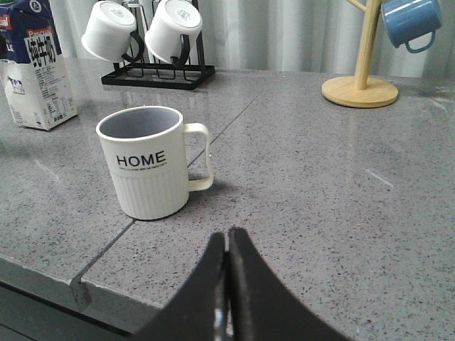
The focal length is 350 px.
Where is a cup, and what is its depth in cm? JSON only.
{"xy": [160, 186], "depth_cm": 34.1}
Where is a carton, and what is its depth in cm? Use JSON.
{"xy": [33, 74], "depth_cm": 52.8}
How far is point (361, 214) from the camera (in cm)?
35.1
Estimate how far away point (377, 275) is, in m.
0.286
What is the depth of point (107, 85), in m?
0.767
